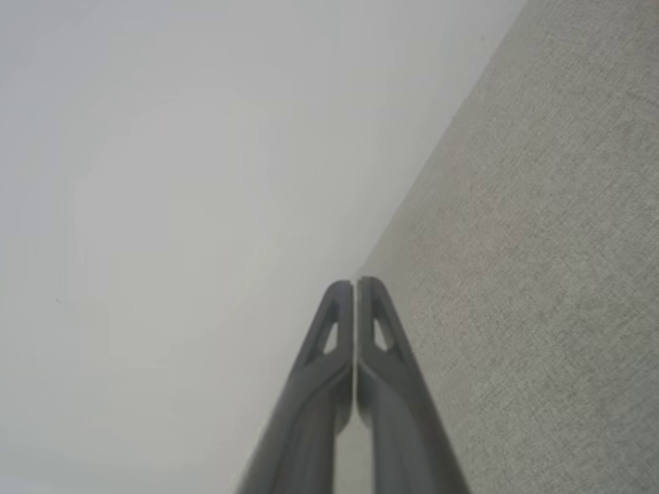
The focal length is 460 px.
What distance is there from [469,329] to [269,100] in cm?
38.7

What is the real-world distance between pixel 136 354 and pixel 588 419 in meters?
0.639

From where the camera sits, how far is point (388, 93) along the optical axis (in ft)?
1.821

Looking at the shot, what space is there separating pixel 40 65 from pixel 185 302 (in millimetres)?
339

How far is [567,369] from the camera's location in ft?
0.615

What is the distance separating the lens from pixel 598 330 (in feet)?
0.590

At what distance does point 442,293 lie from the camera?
28.9 centimetres

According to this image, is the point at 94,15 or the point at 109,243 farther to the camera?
the point at 109,243

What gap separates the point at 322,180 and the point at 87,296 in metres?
0.347

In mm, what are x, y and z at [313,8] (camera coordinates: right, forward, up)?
(-18, 490, 265)

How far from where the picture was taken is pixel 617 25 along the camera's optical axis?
22.4 centimetres

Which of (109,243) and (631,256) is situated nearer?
(631,256)

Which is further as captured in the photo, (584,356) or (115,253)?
(115,253)

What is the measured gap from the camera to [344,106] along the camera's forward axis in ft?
1.828

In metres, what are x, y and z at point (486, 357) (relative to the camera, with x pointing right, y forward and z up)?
(0.079, 0.231, -0.055)

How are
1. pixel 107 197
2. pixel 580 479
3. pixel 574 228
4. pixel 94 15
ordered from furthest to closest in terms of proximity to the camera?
1. pixel 107 197
2. pixel 94 15
3. pixel 574 228
4. pixel 580 479

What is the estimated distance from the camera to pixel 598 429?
16.8 cm

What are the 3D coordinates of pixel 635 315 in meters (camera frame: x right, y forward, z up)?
(0.114, 0.168, -0.026)

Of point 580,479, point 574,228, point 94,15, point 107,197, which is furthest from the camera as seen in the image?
point 107,197

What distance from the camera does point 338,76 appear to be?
534 millimetres

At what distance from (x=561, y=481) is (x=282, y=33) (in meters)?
0.482

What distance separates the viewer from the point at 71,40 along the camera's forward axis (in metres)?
0.450

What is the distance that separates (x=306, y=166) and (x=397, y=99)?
0.473 feet
